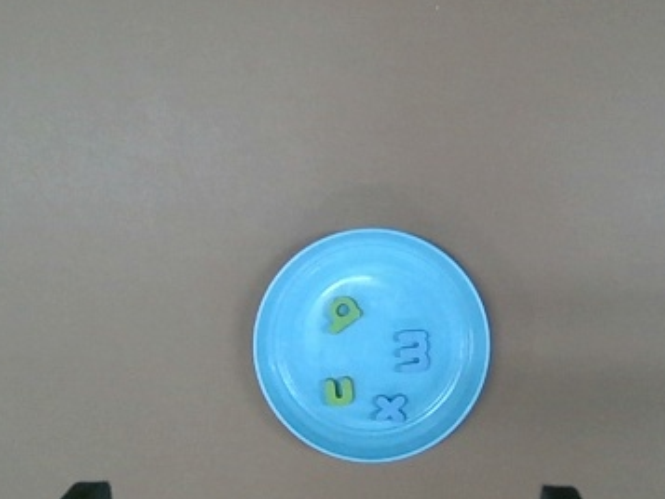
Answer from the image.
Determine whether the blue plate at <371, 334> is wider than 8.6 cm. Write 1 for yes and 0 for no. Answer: 1
